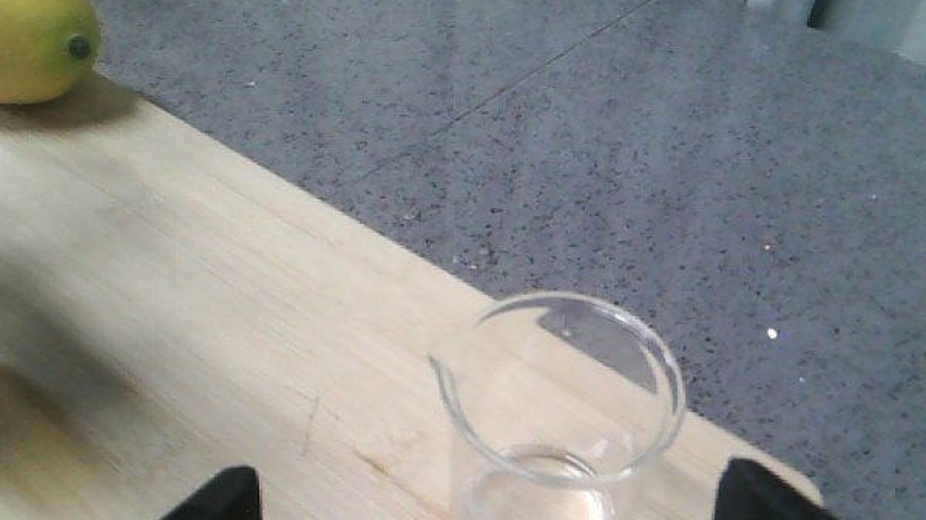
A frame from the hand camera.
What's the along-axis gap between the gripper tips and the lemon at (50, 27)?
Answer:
Around 20.5 cm forward.
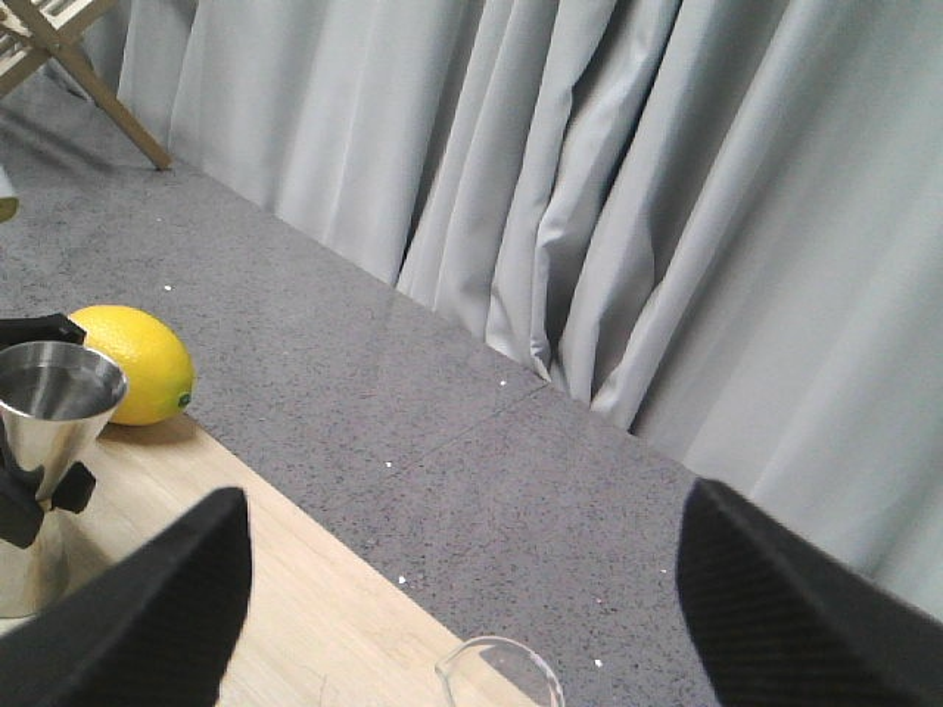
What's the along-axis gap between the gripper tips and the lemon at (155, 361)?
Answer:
Around 27.9 cm forward.
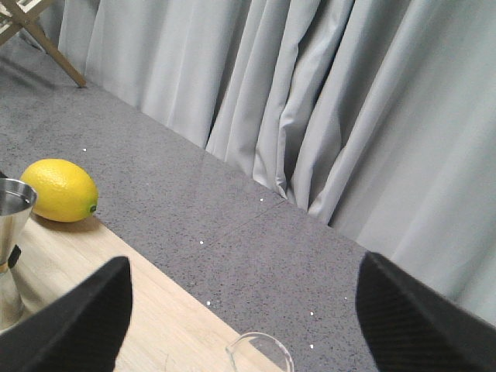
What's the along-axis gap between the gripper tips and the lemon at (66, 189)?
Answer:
Around 27.3 cm forward.
